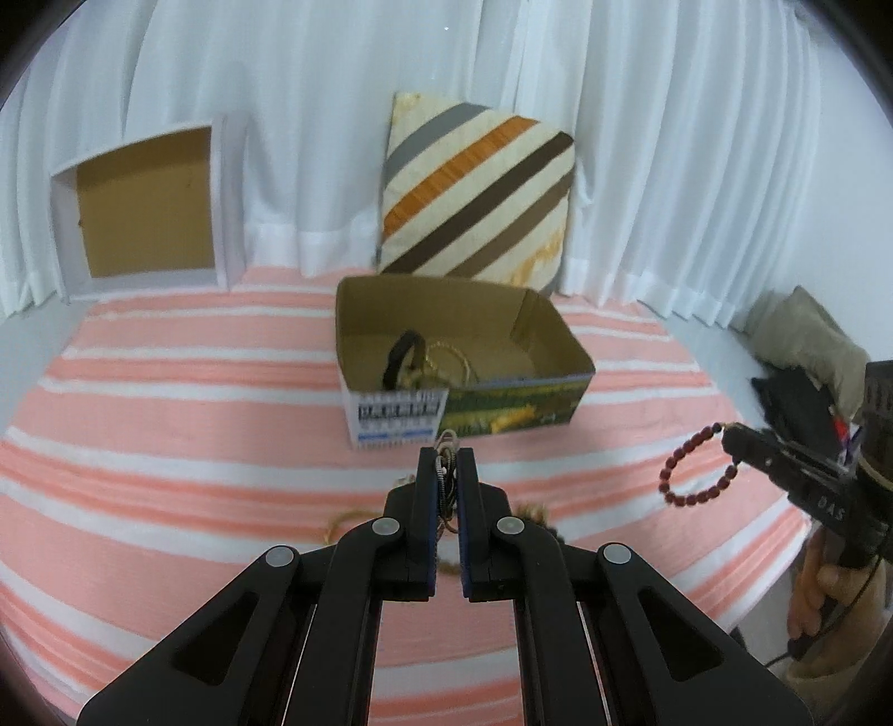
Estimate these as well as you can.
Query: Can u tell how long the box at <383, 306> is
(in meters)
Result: 0.306
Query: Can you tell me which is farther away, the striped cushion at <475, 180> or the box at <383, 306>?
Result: striped cushion
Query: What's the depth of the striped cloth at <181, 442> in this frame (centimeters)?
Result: 27.6
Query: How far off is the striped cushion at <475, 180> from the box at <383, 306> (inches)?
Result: 11.7
